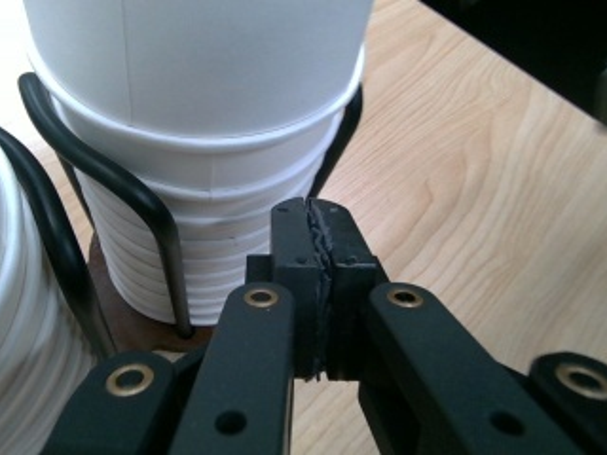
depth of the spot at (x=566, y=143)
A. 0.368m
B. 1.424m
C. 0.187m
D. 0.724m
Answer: A
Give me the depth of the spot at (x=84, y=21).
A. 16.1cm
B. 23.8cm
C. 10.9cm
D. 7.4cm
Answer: D
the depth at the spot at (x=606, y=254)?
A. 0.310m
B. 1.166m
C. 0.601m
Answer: A
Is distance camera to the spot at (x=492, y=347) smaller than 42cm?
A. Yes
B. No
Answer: A
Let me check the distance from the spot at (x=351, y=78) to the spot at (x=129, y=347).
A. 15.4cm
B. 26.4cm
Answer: A
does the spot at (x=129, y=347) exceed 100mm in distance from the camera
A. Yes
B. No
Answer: A
